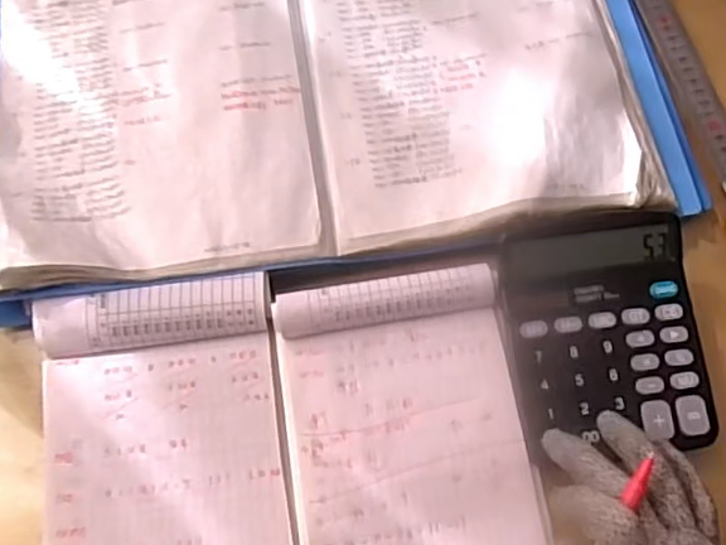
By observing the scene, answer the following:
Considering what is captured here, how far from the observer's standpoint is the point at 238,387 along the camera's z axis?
0.440 m

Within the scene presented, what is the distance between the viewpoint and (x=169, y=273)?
445mm

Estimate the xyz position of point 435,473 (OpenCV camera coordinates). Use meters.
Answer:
(0.042, 0.116, 0.425)

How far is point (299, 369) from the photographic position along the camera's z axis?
44.2 centimetres

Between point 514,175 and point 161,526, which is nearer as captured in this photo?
point 161,526

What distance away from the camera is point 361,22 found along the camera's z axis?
51.6cm

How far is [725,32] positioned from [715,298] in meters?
0.220

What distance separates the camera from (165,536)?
1.356ft

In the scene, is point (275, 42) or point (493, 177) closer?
point (493, 177)

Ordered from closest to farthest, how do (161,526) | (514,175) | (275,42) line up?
(161,526) < (514,175) < (275,42)

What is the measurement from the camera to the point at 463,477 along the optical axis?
1.394 ft

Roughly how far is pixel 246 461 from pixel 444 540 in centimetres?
12.2

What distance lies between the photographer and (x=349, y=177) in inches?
18.63

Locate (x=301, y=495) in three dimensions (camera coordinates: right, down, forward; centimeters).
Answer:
(-3.4, 12.6, 41.9)

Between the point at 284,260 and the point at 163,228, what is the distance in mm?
80

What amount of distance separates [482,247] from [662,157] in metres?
0.153

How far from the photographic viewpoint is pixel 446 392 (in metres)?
0.439

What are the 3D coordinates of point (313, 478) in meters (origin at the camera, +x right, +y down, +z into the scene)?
(-0.028, 0.117, 0.421)

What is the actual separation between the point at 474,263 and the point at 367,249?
68mm

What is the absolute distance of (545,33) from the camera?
503 mm

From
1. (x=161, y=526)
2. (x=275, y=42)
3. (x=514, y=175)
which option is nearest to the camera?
(x=161, y=526)

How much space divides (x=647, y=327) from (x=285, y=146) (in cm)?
25.8
